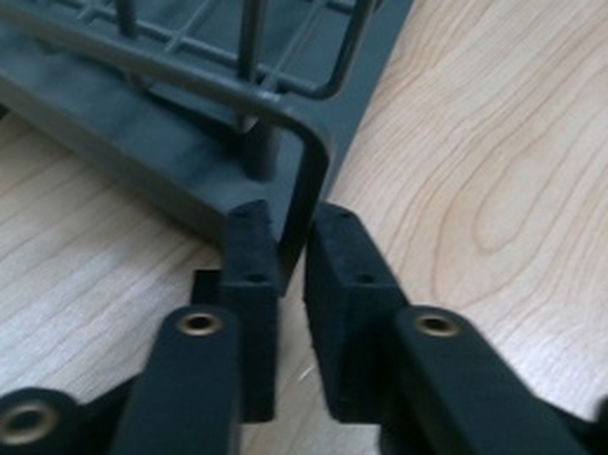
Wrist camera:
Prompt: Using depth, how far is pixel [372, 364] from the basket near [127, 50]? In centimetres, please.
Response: 5.6

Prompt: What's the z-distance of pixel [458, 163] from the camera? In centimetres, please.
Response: 15.5

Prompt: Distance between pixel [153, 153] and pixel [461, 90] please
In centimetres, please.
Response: 11.5

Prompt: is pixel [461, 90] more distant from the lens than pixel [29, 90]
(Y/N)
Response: Y.

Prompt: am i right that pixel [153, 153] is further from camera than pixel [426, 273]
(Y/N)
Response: N.

